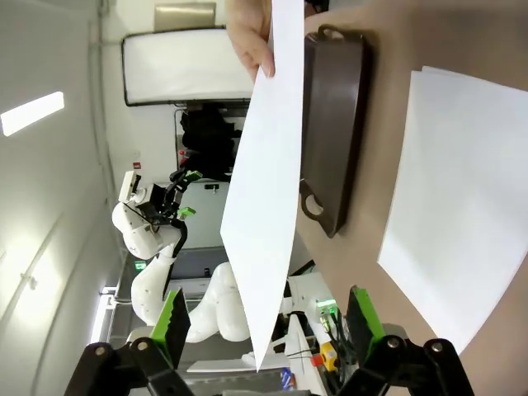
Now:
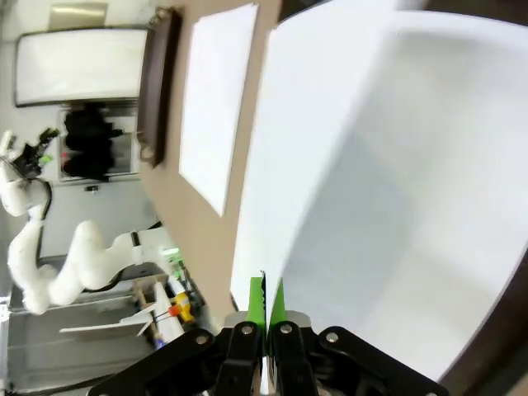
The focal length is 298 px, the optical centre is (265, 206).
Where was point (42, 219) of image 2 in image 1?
[173, 257]
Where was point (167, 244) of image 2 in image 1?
[323, 295]
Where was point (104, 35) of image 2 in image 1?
[216, 35]
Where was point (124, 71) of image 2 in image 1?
[242, 71]
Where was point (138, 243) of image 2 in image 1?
[289, 294]
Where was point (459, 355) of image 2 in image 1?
out of view
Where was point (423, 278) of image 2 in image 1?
out of view
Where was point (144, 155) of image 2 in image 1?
[310, 208]
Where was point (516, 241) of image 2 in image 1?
out of view
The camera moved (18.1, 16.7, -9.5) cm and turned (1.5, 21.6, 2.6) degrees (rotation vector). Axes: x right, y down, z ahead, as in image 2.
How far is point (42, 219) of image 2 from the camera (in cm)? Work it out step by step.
Match in image 1: (173, 257)
Lens distortion: too large to triangulate
Depth by eye ~ 85.1 cm
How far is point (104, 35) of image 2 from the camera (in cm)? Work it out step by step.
Match in image 1: (216, 35)
Lens distortion: too large to triangulate
Depth by eye ~ 291.2 cm
